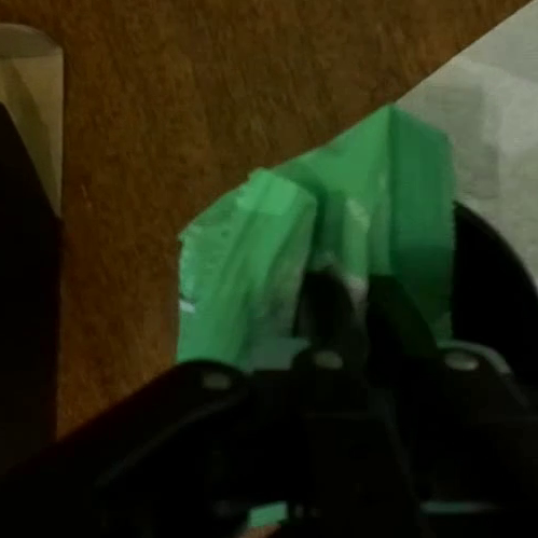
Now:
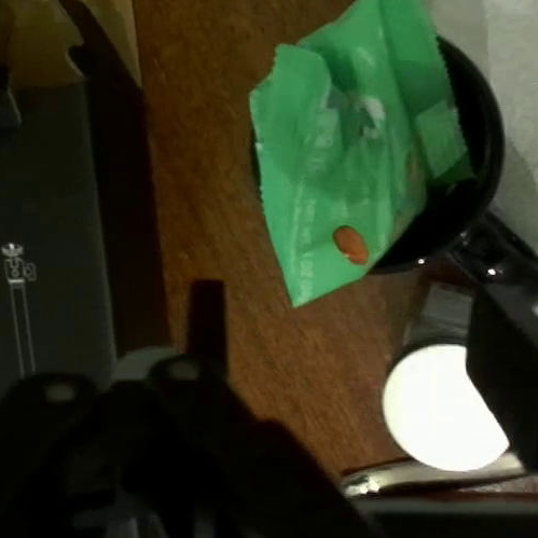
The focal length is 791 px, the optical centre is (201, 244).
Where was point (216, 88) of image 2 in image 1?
[154, 231]
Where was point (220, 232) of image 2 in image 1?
hidden
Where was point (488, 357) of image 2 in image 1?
on the gripper
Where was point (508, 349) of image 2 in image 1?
on the gripper
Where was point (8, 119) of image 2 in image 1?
out of view
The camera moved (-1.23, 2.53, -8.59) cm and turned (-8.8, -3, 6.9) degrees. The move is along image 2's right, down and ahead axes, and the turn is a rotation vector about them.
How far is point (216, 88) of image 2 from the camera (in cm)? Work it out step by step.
In image 1: (154, 231)
Lens distortion: small
Without the rotation = (154, 231) rotated by (8.8, 3, -6.9) degrees = (186, 112)
Disparity in x = 186 - 216 = -30 px
Pixels from centre = 186 - 201 = -15 px
Depth = (focal length × move right - pixels from centre × move ahead) / disparity = (791 × (-1.23) - (-15) × (-8.59)) / (-30) = (-972.93 - 128.85) / (-30) = -1101.78 / (-30) = 36.7 cm
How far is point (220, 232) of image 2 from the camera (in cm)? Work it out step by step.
In image 1: hidden, so can't triangulate
Estimated depth ≈ 38.0 cm
